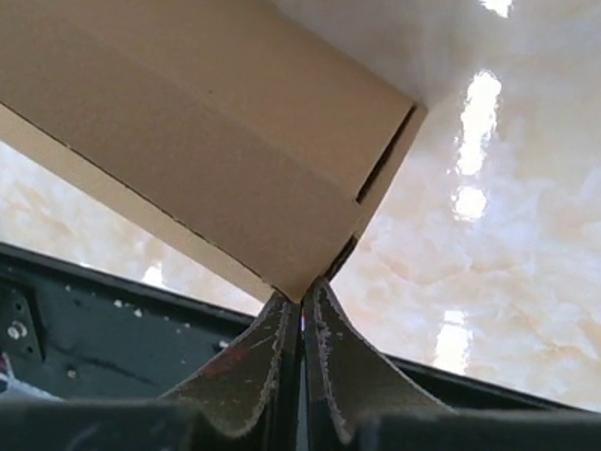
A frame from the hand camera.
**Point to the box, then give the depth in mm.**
x=124, y=97, 162mm

